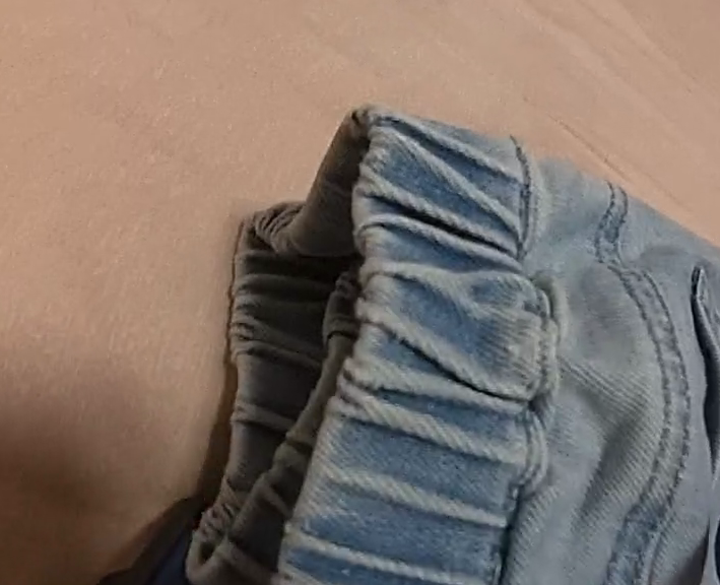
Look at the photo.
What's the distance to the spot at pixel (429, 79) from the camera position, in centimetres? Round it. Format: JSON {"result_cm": 18}
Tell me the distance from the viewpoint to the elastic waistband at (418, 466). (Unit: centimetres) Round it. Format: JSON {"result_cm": 8}
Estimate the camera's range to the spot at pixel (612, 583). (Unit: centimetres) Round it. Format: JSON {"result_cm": 8}
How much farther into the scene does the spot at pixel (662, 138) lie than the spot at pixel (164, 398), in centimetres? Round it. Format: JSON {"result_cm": 14}
